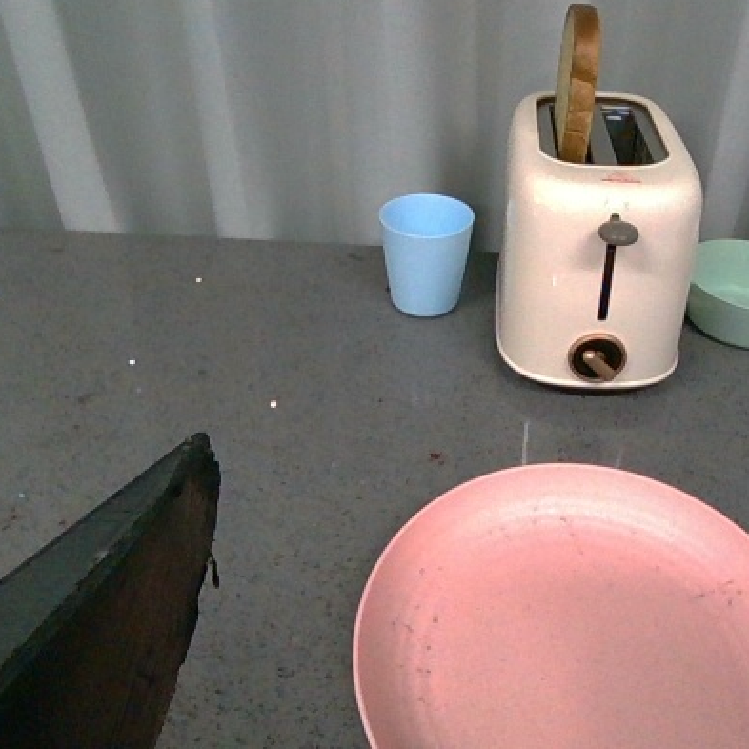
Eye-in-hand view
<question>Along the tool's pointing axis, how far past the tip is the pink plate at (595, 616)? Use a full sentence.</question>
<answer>In the gripper's forward direction, the gap from the tips to the pink plate at (595, 616) measures 18.7 cm.</answer>
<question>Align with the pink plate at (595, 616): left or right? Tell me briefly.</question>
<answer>The pink plate at (595, 616) lies to the gripper's right.</answer>
